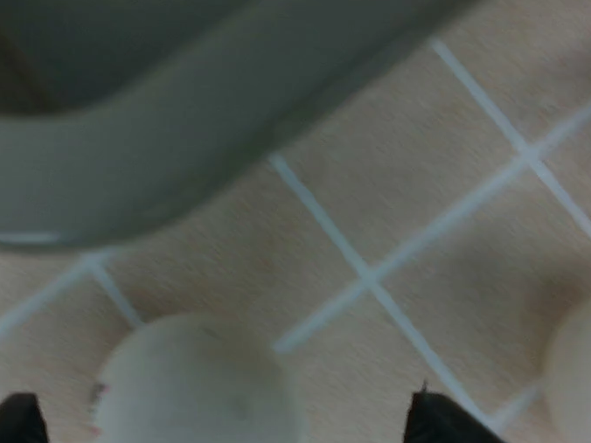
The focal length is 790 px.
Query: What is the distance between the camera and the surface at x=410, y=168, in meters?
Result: 0.182
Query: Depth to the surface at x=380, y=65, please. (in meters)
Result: 0.088
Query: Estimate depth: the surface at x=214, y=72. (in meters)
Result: 0.082
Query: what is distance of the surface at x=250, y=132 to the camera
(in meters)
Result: 0.084
